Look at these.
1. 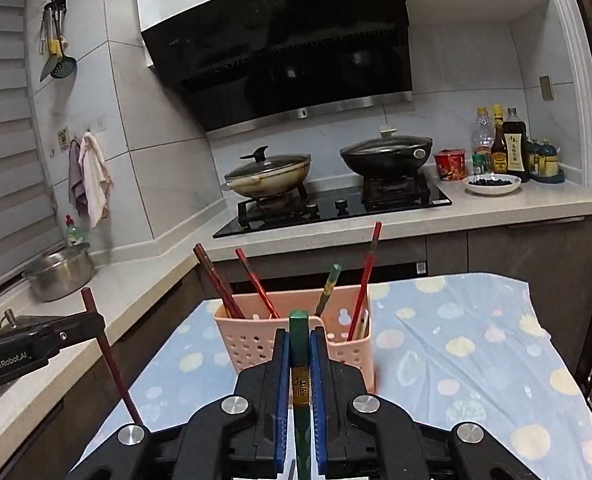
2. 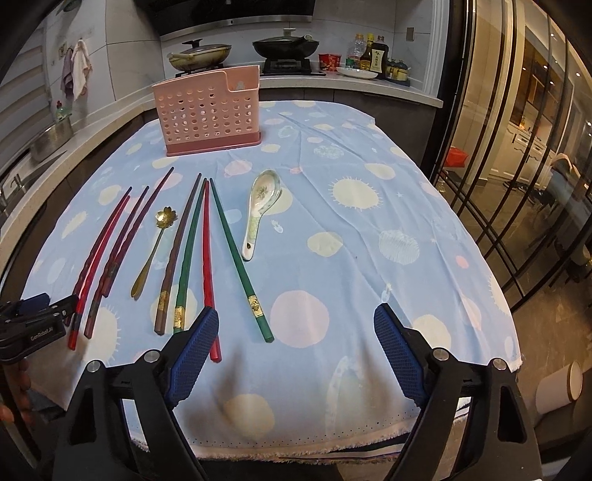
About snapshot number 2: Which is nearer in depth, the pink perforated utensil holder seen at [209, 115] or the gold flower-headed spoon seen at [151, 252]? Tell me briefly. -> The gold flower-headed spoon, by the look of it.
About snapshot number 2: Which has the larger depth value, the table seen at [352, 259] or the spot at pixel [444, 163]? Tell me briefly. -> That's the spot at pixel [444, 163].
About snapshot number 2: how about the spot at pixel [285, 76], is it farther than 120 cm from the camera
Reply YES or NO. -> NO
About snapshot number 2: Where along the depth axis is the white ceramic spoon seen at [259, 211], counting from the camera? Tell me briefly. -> Estimated at 25.4 cm.
